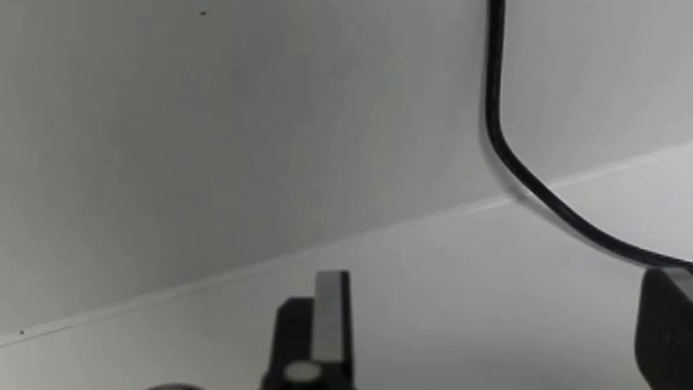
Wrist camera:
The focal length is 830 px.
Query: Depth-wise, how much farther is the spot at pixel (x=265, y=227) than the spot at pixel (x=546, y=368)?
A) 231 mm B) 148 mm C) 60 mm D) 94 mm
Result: C
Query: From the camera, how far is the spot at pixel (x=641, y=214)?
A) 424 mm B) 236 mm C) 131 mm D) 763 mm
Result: A
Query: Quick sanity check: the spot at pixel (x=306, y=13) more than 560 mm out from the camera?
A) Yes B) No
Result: B
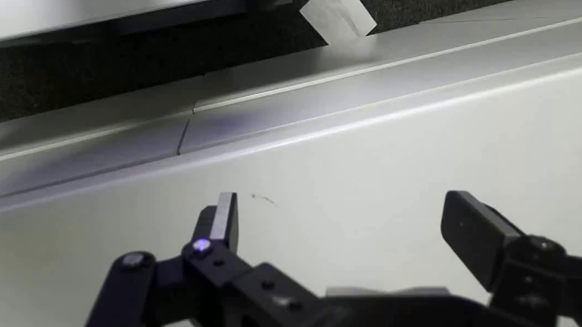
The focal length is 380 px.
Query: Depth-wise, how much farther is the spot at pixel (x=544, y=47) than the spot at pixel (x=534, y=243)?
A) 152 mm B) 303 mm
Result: B
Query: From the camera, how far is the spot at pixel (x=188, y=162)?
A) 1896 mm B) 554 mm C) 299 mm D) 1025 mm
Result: C
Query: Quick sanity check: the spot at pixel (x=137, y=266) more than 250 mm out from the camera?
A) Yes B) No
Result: B
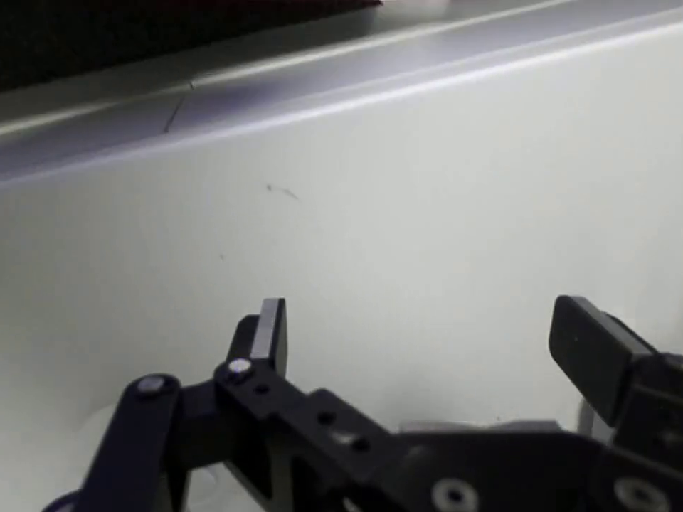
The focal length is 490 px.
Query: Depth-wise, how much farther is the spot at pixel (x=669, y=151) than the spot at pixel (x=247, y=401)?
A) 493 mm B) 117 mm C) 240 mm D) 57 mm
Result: C
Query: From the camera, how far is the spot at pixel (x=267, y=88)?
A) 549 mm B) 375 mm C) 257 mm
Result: B
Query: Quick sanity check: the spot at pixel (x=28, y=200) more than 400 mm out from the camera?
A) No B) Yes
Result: A
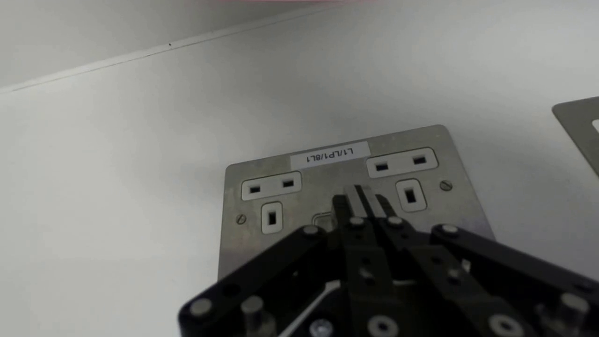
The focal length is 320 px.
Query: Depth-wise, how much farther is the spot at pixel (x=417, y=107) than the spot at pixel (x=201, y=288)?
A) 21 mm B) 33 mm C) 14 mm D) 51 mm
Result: B
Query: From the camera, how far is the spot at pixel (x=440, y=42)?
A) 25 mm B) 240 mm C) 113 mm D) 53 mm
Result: B
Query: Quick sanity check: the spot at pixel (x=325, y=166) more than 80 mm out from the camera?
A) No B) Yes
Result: B
